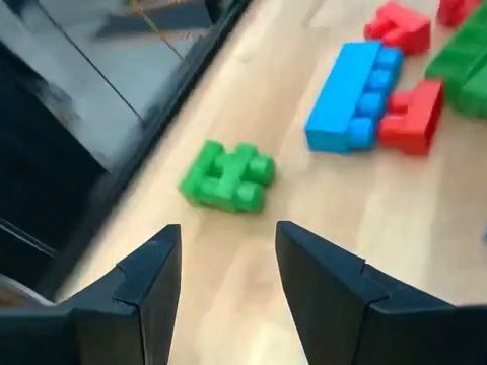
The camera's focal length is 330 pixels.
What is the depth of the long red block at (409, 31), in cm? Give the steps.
Real size ≈ 6.0 cm
Opposite edges: (376, 18), (430, 40)
Size in pixels = sqrt((430 - 376)^2 + (40 - 18)^2) = 58 px
Depth = focal length * real size / size in pixels = 330 * 6.0 / 58 = 34.1 cm
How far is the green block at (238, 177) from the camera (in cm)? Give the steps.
Real size ≈ 7.9 cm
Opposite edges: (191, 166), (268, 184)
Size in pixels = sqrt((268 - 191)^2 + (184 - 166)^2) = 79 px
Depth = focal length * real size / size in pixels = 330 * 7.9 / 79 = 33.0 cm
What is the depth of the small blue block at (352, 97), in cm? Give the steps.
Real size ≈ 6.0 cm
Opposite edges: (324, 88), (384, 109)
Size in pixels = sqrt((384 - 324)^2 + (109 - 88)^2) = 64 px
Depth = focal length * real size / size in pixels = 330 * 6.0 / 64 = 30.9 cm
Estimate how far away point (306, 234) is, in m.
0.09
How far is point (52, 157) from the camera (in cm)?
149.9
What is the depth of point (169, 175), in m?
0.40
